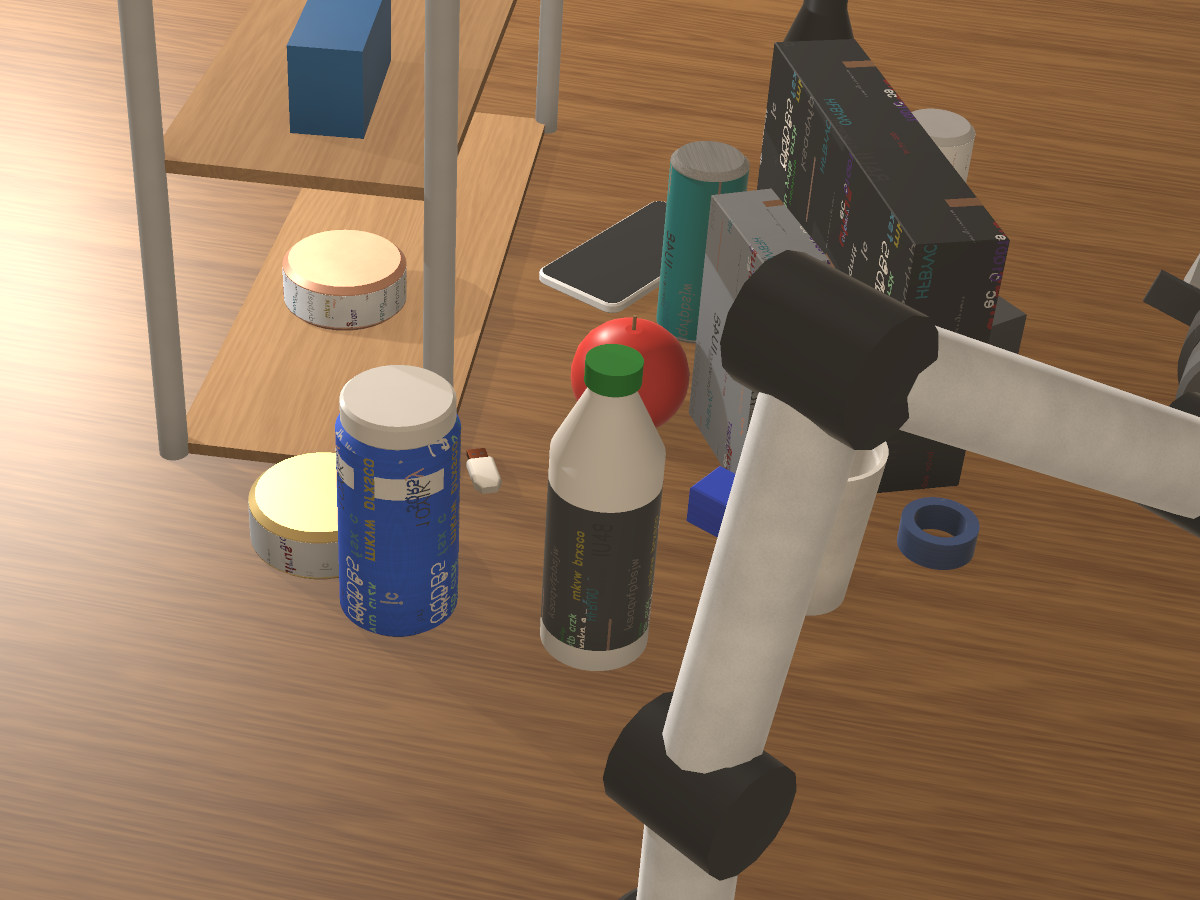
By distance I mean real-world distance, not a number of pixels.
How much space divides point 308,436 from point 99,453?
13.0cm

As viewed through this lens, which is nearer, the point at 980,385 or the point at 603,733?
the point at 980,385

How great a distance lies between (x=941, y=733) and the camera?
1049 millimetres

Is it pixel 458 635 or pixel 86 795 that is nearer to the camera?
pixel 86 795

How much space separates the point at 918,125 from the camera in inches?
48.81

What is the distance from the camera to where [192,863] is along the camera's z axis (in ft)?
3.098

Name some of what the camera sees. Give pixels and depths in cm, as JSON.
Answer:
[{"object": "block", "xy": [338, 66], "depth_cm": 110.1}, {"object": "phone", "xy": [613, 262], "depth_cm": 141.7}]

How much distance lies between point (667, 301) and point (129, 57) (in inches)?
17.02

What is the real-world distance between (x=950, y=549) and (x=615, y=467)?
0.856ft

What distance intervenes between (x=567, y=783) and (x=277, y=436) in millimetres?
338

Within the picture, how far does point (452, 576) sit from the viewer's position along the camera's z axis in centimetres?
107.9

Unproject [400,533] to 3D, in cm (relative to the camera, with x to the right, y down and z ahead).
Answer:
(-10.7, 4.5, 103.5)

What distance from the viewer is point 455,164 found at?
3.509ft

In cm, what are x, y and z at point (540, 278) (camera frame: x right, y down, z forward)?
(-4.3, -12.4, 140.2)

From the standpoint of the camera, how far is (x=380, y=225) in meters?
1.441

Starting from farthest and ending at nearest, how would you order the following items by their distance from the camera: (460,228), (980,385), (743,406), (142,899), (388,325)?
(460,228) → (388,325) → (743,406) → (142,899) → (980,385)

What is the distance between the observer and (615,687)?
106.3 cm

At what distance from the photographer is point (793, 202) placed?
132.1 cm
